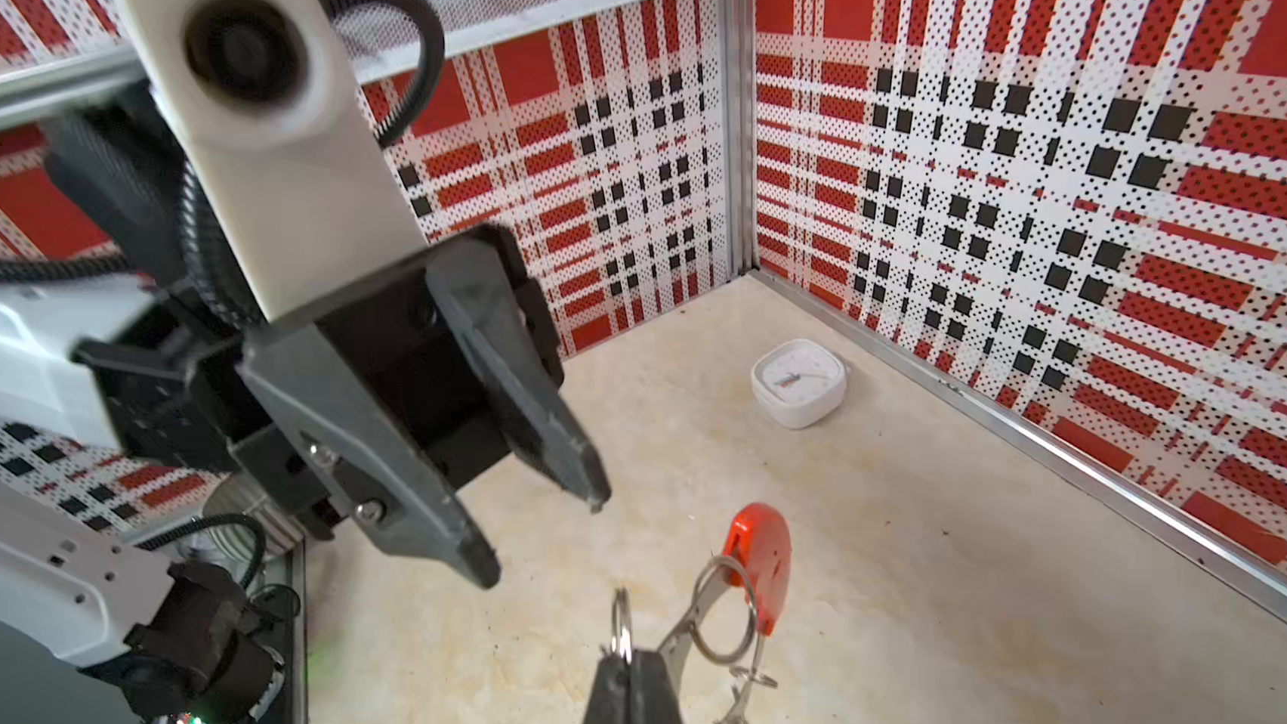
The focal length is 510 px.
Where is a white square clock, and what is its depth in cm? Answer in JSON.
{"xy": [797, 381], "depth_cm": 58.6}
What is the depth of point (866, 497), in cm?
50.6
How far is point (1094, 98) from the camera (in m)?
0.402
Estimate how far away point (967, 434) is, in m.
0.538
